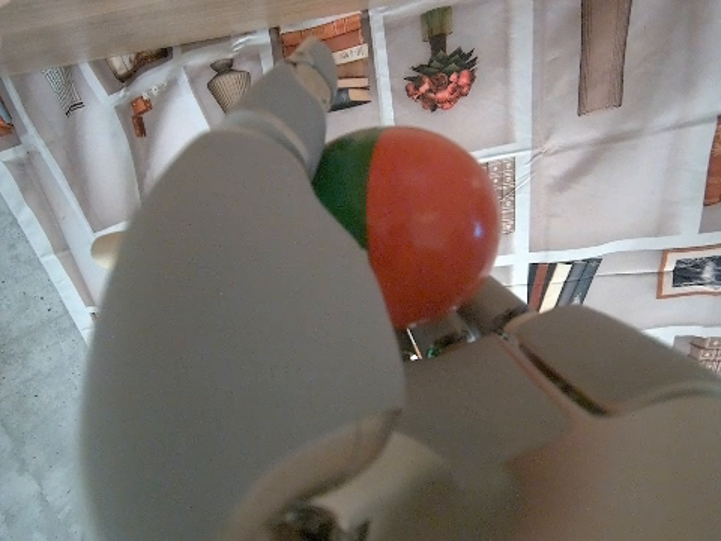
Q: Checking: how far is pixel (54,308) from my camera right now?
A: approx. 85.1 centimetres
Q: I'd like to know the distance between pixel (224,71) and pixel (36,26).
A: approx. 21.6 centimetres
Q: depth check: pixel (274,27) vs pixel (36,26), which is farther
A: pixel (274,27)
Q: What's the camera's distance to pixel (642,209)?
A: approx. 48.1 centimetres
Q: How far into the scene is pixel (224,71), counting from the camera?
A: approx. 51.8 centimetres
